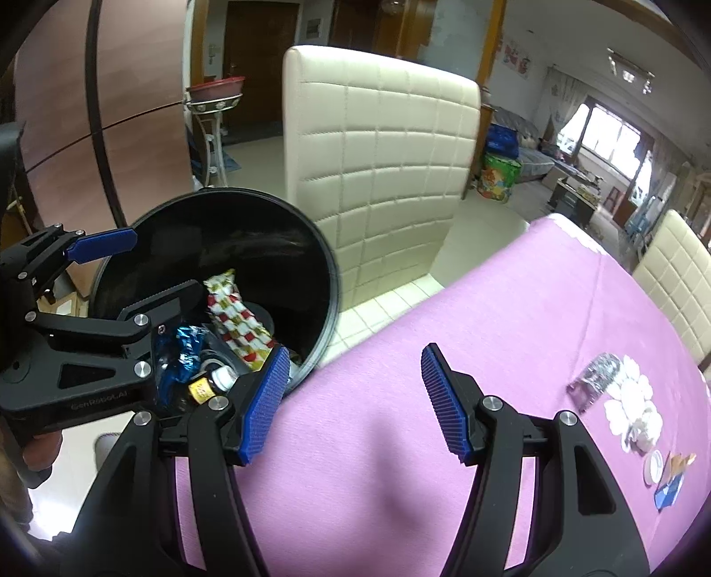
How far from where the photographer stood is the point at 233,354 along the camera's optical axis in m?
0.336

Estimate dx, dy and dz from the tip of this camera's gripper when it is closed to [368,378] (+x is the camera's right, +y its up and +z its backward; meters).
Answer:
(0.008, -0.025, -0.044)

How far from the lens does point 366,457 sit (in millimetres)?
136

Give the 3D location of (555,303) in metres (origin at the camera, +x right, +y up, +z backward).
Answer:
(0.230, -0.021, -0.253)

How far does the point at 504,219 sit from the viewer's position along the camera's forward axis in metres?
2.135

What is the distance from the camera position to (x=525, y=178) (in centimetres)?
279.2

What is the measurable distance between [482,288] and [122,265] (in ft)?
1.167

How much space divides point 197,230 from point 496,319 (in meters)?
0.313

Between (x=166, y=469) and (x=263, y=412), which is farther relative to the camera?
(x=263, y=412)

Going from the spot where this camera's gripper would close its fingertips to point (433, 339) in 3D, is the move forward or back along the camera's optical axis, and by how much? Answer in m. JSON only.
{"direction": "forward", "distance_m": 0.073}

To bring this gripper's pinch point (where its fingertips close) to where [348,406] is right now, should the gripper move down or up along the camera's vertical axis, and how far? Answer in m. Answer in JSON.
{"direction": "down", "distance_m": 0.039}

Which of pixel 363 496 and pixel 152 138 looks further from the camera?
pixel 152 138

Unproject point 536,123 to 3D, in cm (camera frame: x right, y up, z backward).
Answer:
(361.5, 322.8, -384.4)

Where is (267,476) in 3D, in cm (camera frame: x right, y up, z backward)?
(-4.8, -10.6, -11.9)

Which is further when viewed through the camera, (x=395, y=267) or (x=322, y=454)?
(x=395, y=267)

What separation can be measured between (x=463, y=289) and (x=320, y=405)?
17.2 centimetres

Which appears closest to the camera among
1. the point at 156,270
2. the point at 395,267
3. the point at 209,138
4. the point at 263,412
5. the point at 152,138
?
the point at 263,412

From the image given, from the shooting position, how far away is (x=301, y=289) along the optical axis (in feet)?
0.866

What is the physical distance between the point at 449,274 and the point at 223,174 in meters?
1.480

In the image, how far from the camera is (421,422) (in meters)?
0.154

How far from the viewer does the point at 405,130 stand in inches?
14.98

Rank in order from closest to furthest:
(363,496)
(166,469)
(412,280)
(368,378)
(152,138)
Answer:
(166,469)
(363,496)
(368,378)
(412,280)
(152,138)

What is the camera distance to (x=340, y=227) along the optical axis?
16.63 inches

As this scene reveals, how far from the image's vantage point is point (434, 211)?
540 mm

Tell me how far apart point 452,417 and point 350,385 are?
0.339 feet

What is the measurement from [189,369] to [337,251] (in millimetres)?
295

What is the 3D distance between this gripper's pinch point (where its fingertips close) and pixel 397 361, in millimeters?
66
